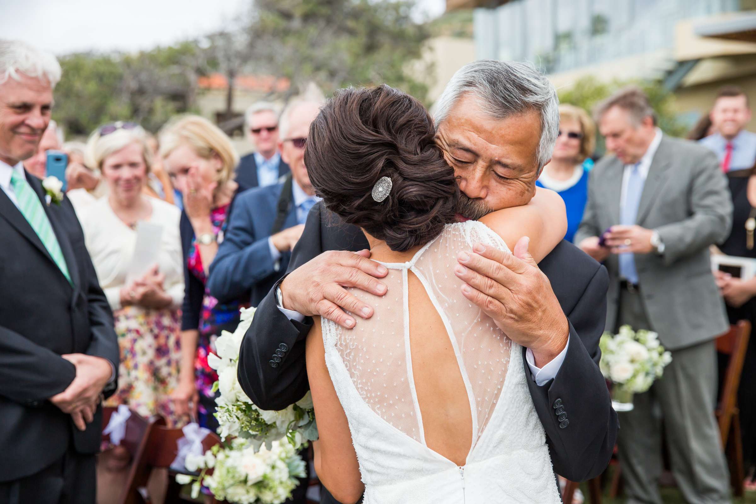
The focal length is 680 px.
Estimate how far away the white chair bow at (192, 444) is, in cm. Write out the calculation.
Edges: (197, 424), (181, 472)
True size ≈ 25.9 cm
Size in pixels = sqrt((197 - 181)^2 + (472 - 424)^2) = 51 px
Depth = focal length * true size / size in pixels = 680 * 25.9 / 51 = 345.3 cm
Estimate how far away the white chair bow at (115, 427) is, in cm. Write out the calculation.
Edges: (127, 406), (110, 441)
True size ≈ 22.1 cm
Size in pixels = sqrt((127 - 110)^2 + (441 - 406)^2) = 39 px
Depth = focal length * true size / size in pixels = 680 * 22.1 / 39 = 385.3 cm
